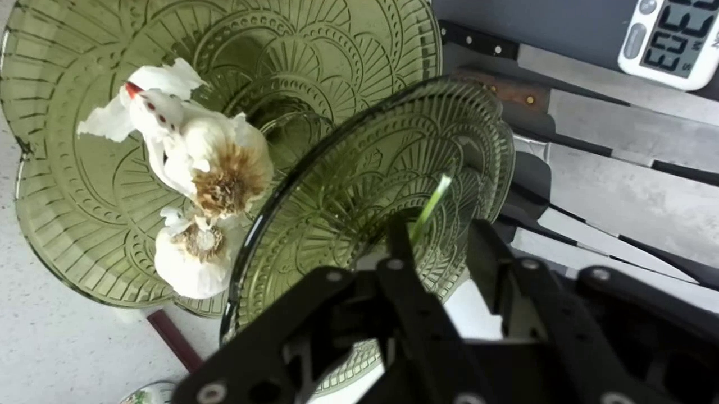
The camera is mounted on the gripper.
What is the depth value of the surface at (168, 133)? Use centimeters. Depth: 18.7 cm.
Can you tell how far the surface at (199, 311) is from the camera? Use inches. Roughly 12.2 in.
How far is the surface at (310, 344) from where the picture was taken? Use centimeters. The camera is 10.2 cm from the surface at (310, 344).
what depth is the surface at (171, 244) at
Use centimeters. I'd estimate 25.0 cm.
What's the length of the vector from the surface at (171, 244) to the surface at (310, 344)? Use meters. About 0.180 m apart.
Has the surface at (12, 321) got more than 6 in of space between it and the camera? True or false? True.
